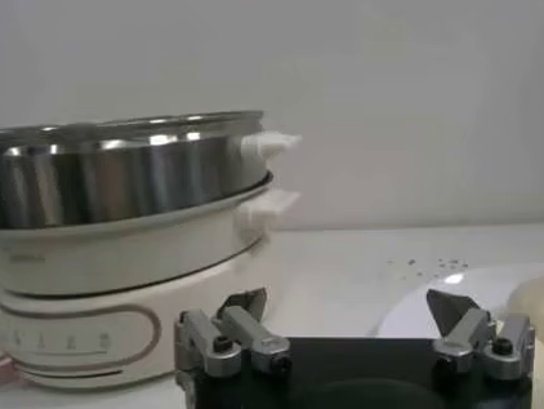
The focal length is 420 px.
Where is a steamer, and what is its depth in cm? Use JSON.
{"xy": [119, 222], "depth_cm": 31.0}
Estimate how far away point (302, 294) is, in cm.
54.6
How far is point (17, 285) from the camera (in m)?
0.328
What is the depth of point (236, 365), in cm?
14.4
